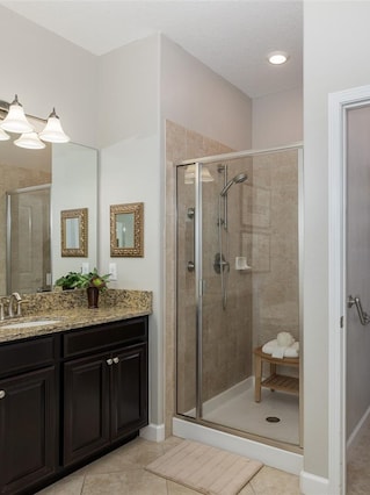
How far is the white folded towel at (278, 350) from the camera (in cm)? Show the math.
Endpoints: (262, 346), (298, 351)
Real size ≈ 24.3 cm
Apparent size = √((298 - 262)² + (351 - 346)²) = 36 px
Focal length ≈ 390 px
Depth = focal length × real size / apparent size = 390 × 24.3 / 36 = 263.2 cm
